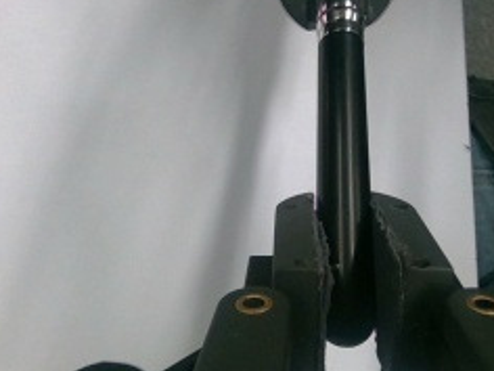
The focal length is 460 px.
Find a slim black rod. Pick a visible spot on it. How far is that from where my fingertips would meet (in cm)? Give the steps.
Where the fingertips would meet: at (340, 233), depth: about 11.4 cm
Slim black rod: at (342, 149), depth: about 10.1 cm
Ahead = object depth - fingertip depth = 10.1 - 11.4 = -1.3 cm
Right of the fingertips: about -0.1 cm
Down from the fingertips: about -1.9 cm
Distance = sqrt(ahead^2 + right^2 + down^2) = sqrt((-1.3)^2 + (-0.1)^2 + (-1.9)^2) = 2.3 cm
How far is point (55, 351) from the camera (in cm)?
16.9
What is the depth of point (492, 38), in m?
1.099
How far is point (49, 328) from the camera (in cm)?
17.2
